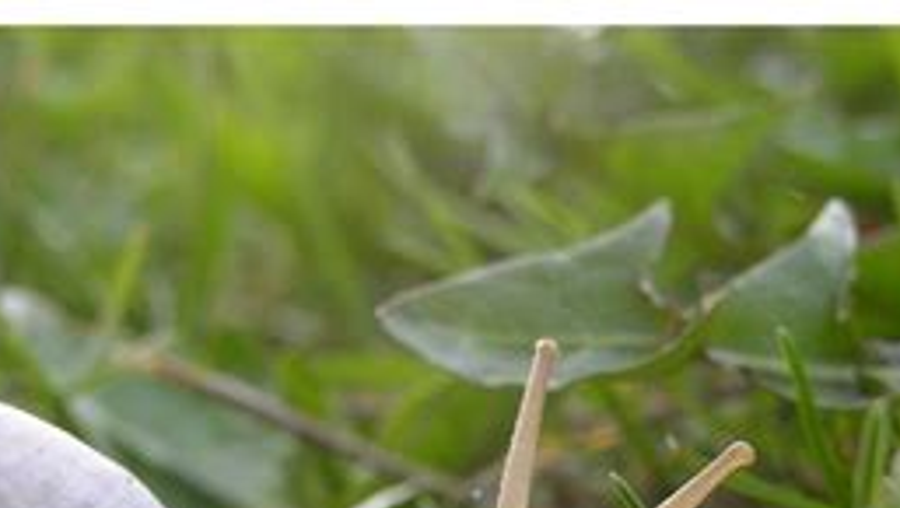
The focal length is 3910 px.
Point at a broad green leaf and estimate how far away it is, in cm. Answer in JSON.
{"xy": [544, 306], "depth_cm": 31.1}
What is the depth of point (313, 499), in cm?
36.7
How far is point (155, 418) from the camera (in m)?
0.372
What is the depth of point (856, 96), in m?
0.393
